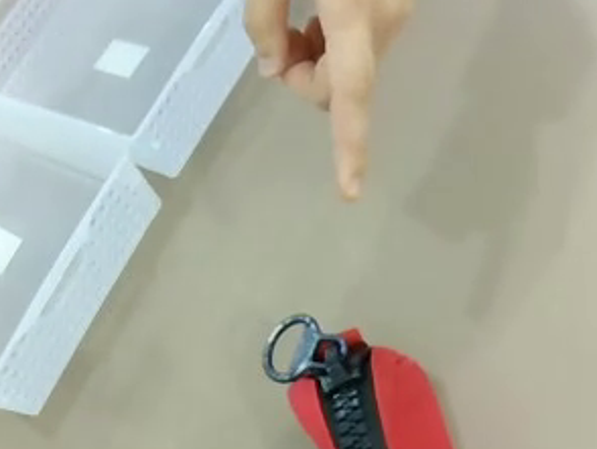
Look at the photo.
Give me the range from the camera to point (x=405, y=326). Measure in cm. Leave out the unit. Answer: 46.3
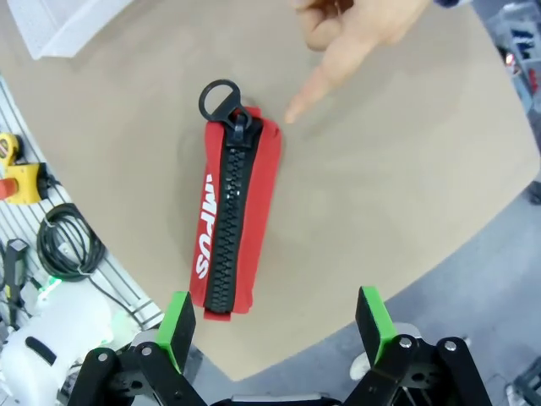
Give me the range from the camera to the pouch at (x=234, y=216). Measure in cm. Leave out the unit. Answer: 25.4
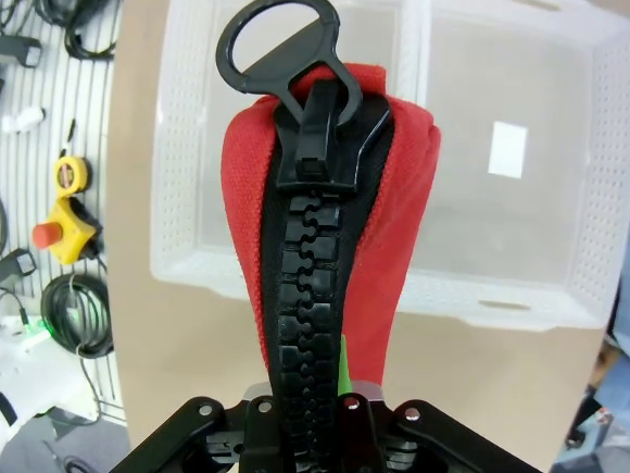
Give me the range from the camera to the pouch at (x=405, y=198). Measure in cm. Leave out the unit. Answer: 11.1
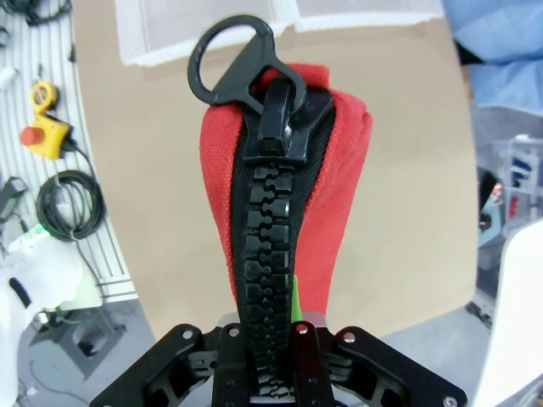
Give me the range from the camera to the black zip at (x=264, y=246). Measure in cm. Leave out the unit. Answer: 9.0
